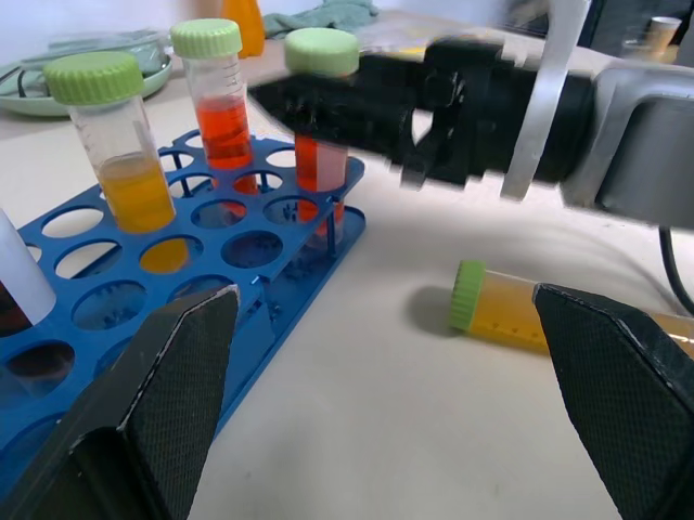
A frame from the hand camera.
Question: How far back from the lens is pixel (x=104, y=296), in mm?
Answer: The depth is 179 mm.

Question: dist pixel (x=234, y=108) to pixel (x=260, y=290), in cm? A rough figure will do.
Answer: About 12 cm, straight-line.

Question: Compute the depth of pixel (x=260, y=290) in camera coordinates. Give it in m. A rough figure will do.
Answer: Approximately 0.17 m.

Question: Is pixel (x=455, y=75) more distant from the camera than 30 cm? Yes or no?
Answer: No.

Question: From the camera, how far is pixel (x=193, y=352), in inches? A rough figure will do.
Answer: 3 in or so.

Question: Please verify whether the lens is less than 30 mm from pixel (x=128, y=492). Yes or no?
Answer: No.

